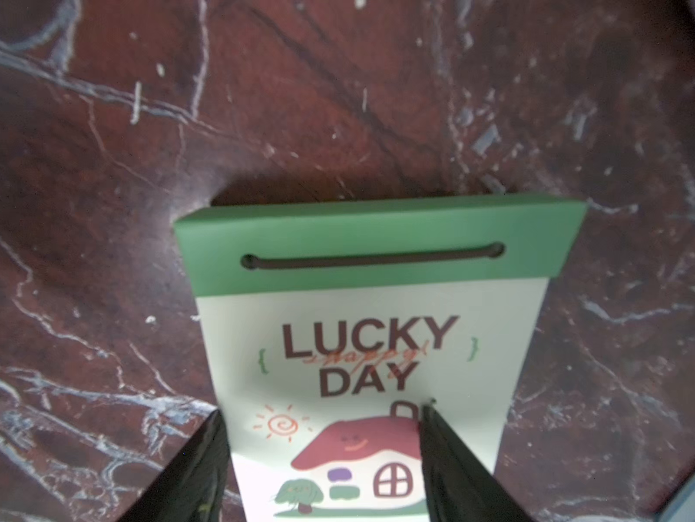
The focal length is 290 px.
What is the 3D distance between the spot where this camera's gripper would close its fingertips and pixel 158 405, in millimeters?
65

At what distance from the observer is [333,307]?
0.248 ft

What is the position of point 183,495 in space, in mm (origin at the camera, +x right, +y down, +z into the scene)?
(-37, 49, 63)

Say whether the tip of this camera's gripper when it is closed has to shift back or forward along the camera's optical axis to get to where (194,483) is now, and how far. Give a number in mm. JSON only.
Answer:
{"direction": "back", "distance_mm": 27}

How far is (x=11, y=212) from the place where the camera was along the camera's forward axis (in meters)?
0.075

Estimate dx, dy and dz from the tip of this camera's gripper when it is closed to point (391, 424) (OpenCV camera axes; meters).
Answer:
(0.022, -0.001, 0.000)

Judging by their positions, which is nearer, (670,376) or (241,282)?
(241,282)

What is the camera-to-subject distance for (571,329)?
108mm

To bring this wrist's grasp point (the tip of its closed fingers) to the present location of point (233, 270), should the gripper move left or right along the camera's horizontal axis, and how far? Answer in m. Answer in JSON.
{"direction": "left", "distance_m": 0.019}

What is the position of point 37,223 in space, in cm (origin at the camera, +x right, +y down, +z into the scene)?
(-9.0, -1.0, 7.7)

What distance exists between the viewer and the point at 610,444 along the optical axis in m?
0.133

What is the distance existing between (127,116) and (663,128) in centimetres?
13.9

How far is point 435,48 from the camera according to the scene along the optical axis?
0.233 feet

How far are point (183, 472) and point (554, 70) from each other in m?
0.126

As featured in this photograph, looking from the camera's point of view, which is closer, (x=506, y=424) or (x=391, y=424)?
(x=391, y=424)

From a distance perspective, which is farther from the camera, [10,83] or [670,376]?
[670,376]

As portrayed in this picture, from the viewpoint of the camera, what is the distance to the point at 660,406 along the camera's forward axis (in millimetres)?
126

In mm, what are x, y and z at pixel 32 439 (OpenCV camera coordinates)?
(-127, 67, 108)

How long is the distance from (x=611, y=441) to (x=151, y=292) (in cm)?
18.6

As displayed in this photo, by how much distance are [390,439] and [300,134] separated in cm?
9.2

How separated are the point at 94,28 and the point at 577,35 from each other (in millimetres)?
113

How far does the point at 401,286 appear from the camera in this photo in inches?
2.94

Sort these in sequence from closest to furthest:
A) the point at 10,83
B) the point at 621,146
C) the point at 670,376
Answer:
1. the point at 10,83
2. the point at 621,146
3. the point at 670,376

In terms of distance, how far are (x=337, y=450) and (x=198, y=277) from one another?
0.230 ft

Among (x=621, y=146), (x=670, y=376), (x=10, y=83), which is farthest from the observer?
(x=670, y=376)

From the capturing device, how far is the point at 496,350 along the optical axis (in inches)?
3.45

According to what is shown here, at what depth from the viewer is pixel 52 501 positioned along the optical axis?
0.403 ft
